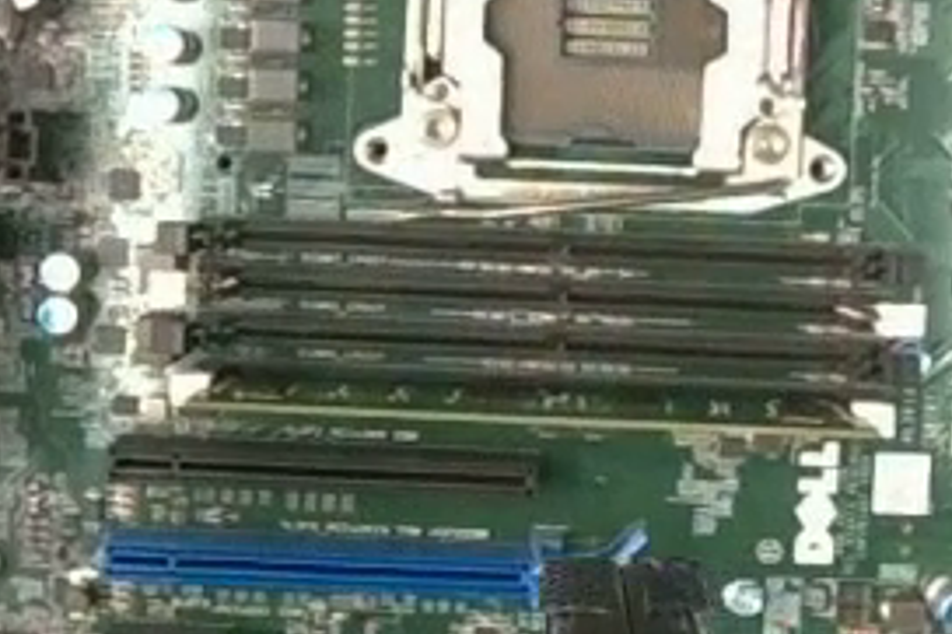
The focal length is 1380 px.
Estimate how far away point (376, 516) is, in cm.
29.5
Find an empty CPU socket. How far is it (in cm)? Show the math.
Location: (603, 26)
Edge pixels: (408, 20), (807, 33)
Size in the image = √((807 − 408)² + (33 − 20)²) = 399 px
Actual size ≈ 8.3 cm
Distance = focal length × actual size / size in the image = 1380 × 8.3 / 399 = 28.7 cm
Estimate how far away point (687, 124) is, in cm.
29.1
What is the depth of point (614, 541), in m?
0.295
